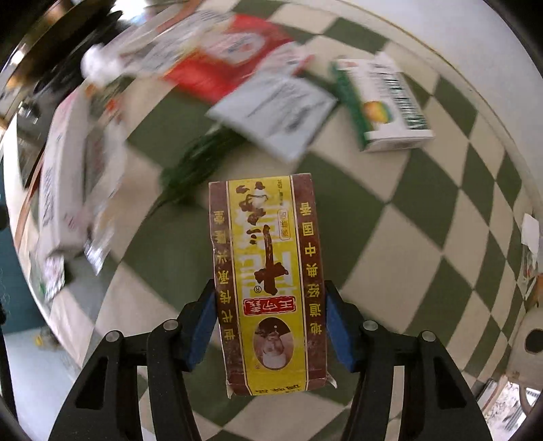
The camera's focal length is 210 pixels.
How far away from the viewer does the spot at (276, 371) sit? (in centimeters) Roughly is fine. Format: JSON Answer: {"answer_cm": 9}
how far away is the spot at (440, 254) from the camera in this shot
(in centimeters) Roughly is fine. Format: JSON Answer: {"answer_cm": 14}
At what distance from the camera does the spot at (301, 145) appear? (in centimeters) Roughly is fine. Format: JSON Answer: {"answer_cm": 14}
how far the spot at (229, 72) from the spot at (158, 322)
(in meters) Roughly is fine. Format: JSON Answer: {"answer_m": 0.22}
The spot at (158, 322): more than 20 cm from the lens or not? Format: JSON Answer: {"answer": false}
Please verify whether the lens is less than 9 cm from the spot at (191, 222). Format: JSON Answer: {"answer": false}
